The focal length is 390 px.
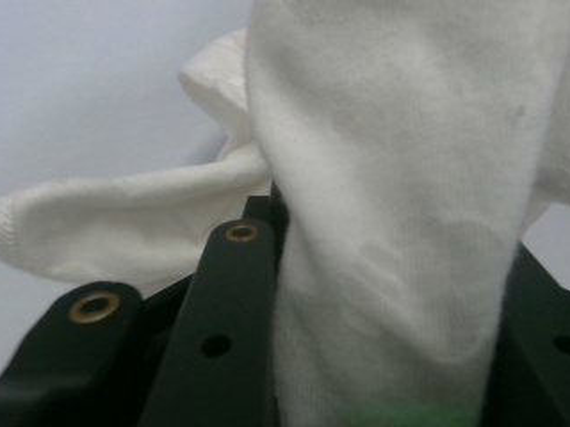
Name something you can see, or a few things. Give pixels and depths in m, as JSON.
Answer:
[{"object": "cloth", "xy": [401, 178], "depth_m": 0.061}]

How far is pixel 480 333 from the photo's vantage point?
5.8 centimetres

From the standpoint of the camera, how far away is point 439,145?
0.192 ft

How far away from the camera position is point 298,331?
2.64 inches

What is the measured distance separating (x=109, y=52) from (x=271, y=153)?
0.183 metres

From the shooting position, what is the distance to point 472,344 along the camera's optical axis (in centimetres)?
5.8

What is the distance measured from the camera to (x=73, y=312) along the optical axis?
65 millimetres

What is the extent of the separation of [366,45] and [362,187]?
23mm

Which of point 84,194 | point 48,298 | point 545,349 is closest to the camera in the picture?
point 545,349

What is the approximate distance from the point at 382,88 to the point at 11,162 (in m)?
0.185

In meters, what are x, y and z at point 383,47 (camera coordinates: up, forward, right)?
(0.027, 0.061, 0.016)

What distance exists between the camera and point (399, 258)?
6.1 centimetres

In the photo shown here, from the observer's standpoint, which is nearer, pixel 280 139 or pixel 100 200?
pixel 280 139

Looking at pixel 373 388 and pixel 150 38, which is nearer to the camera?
pixel 373 388

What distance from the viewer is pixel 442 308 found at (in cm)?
5.9

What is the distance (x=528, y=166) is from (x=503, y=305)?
0.023 metres

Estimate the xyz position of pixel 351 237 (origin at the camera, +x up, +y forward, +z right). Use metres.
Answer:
(-0.004, 0.063, 0.011)

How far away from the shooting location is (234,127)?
0.141 meters
